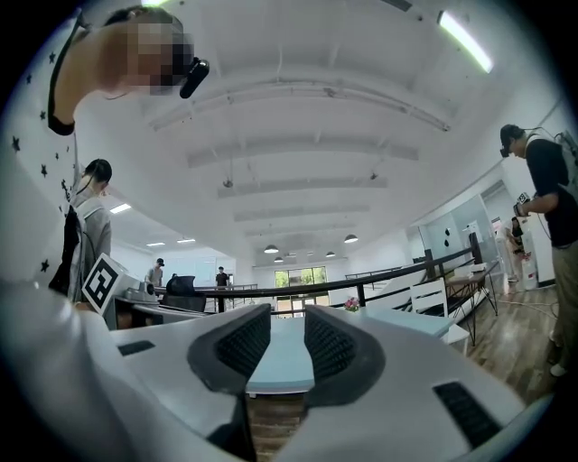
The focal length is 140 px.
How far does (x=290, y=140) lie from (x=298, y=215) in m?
3.01

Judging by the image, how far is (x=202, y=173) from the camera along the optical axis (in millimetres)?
2849

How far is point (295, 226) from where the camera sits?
6.15 meters

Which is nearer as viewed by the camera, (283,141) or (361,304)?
(361,304)

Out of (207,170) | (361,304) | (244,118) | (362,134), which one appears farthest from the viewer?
(207,170)

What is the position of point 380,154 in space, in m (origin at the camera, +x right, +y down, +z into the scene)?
(2.176, -1.907, 2.585)

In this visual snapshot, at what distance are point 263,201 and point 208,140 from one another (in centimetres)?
257.3

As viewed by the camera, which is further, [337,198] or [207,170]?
[337,198]

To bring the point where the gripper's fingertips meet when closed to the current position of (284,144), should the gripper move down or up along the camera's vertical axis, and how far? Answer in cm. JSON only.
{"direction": "up", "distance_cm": 193.7}

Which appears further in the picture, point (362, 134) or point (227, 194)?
point (227, 194)

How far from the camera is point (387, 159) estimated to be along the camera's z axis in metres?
2.87

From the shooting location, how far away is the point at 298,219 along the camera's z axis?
5.69 meters

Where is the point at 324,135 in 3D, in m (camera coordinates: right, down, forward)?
(0.743, -2.032, 2.372)

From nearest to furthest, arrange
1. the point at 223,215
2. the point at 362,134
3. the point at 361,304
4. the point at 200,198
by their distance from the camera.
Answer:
1. the point at 361,304
2. the point at 362,134
3. the point at 200,198
4. the point at 223,215

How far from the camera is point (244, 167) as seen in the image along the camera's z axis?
9.872 feet

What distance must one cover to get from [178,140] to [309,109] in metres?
2.45

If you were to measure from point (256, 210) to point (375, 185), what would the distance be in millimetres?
4253

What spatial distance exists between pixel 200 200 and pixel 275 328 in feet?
12.04

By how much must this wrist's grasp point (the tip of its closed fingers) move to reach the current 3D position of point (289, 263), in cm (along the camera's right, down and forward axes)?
(8.5, 151.2, 737.4)

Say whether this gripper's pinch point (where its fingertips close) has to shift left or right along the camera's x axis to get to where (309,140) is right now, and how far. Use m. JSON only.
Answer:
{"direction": "right", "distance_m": 0.445}

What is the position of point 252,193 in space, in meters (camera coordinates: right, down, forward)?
(-1.046, -1.241, 3.860)

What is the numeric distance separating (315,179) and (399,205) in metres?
3.03

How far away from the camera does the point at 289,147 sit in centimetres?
253.4

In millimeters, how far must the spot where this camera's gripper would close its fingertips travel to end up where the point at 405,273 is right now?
1834

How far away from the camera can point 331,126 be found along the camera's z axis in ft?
7.10

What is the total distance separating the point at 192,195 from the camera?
2957 millimetres

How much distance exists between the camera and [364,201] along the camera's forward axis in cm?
494.0
